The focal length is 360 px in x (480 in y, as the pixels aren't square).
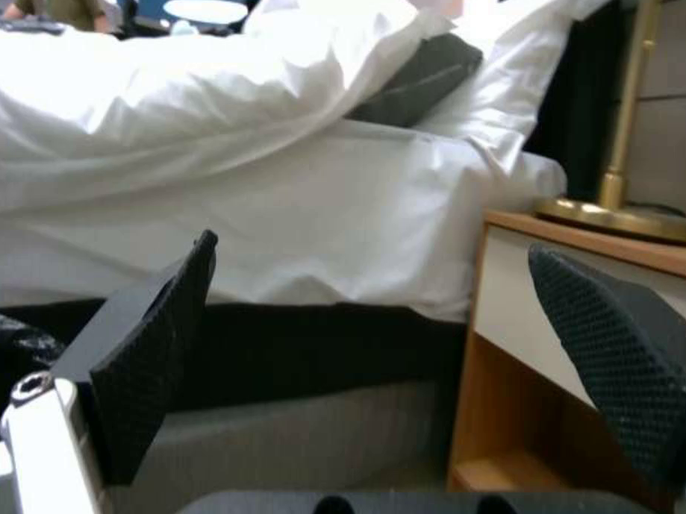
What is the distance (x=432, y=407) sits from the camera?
67.4 centimetres

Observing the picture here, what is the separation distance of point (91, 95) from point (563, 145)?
0.745 m

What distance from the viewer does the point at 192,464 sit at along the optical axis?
48.0cm

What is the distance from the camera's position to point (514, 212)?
0.603 m

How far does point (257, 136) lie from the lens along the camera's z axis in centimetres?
42.2

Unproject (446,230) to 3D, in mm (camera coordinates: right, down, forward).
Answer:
(157, -30, 551)

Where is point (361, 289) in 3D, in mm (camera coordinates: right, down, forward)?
(25, 35, 510)

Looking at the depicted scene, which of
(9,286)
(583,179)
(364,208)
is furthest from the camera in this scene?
(583,179)

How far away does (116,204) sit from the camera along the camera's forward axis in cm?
38.4

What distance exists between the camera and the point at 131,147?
0.364 m

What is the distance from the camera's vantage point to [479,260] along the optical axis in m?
0.578

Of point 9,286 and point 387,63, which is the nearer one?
point 9,286

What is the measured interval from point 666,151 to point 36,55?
875 mm

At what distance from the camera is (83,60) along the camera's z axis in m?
0.366

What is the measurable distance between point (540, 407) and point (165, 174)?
71.5cm

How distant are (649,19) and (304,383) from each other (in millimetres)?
654

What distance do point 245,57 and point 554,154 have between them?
1.955ft

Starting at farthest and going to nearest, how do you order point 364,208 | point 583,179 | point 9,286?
1. point 583,179
2. point 364,208
3. point 9,286

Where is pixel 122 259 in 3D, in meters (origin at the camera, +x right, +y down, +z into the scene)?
(-0.244, 0.003, 0.399)

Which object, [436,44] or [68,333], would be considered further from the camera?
[436,44]

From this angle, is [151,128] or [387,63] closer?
[151,128]

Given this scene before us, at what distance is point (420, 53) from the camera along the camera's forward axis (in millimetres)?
568

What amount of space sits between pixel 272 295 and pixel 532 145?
548 mm
